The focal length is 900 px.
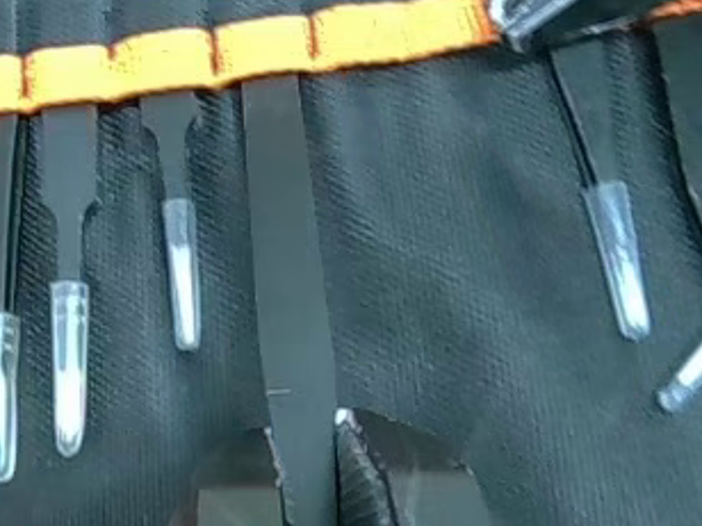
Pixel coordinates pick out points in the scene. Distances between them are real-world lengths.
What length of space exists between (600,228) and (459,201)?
21mm

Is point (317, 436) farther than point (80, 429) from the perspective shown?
No

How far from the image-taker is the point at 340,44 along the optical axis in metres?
0.145

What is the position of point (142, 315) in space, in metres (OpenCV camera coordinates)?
(-0.031, 0.008, 0.133)

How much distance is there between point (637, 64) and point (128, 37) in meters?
0.079

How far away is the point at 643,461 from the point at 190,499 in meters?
0.078

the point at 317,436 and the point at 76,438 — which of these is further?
the point at 76,438

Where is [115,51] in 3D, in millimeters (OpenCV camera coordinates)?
(-38, -34, 144)

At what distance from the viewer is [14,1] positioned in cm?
14.7

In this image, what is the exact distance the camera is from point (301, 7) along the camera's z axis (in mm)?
148

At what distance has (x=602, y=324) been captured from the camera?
0.443ft

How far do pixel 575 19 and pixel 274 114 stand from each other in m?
0.046

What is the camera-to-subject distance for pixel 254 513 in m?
0.071

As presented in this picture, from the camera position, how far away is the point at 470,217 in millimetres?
140

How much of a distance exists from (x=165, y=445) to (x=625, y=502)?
65 mm

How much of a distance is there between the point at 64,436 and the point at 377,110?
69 mm

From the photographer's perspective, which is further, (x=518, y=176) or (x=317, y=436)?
(x=518, y=176)

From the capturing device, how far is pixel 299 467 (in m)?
0.096

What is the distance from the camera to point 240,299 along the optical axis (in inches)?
5.28

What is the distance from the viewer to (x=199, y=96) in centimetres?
14.3

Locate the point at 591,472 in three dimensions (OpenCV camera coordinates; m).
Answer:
(0.033, 0.029, 0.127)
